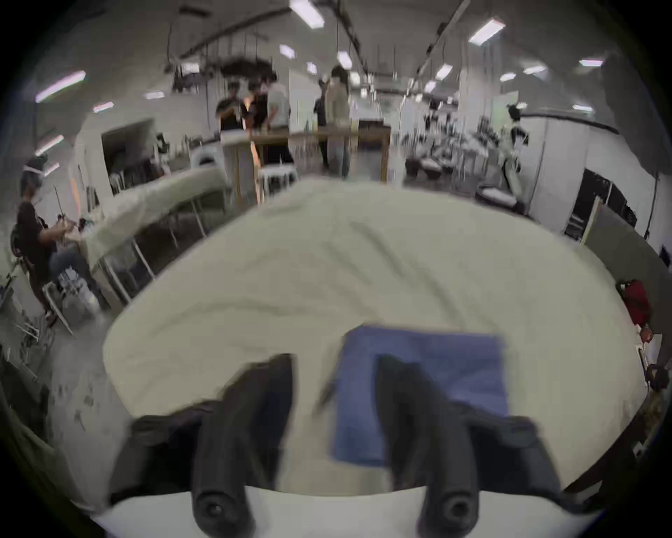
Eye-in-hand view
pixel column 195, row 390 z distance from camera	19.2 cm
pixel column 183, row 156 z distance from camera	192.7 cm
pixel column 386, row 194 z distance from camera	84.9 cm
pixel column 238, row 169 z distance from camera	191.8 cm
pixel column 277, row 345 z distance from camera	26.2 cm
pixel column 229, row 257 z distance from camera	44.1 cm
